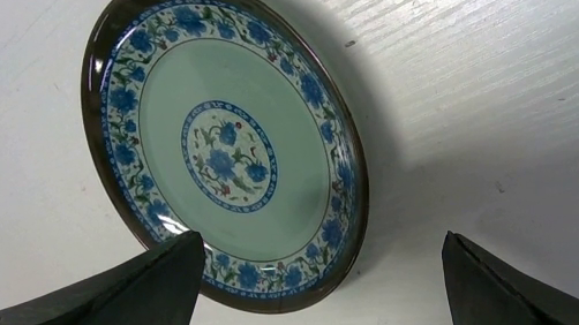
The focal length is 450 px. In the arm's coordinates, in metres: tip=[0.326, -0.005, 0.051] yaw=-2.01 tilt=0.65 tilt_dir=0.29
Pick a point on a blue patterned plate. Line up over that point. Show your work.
Blue patterned plate: pixel (220, 141)
Where the gripper would land: (360, 208)
Offset right in the image ~ -0.072 m
Offset up in the image ~ 0.014 m
Image right, in the arm's axes = (cos(yaw), sin(yaw)) = (cos(-2.01), sin(-2.01)) = (-0.425, -0.905)
Image up, in the arm's axes = (-sin(yaw), cos(yaw)) = (0.905, -0.425)
Move = offset right * image right + offset up * image up = -0.072 * (-0.425, -0.905) + 0.014 * (0.905, -0.425) = (0.043, 0.059) m
New position = tip + move = (0.326, -0.005) + (0.043, 0.059) = (0.369, 0.054) m
Distance to move = sqrt(0.043**2 + 0.059**2) = 0.073 m
Already lined up (within 0.02 m)? 0.073 >= 0.02, so no
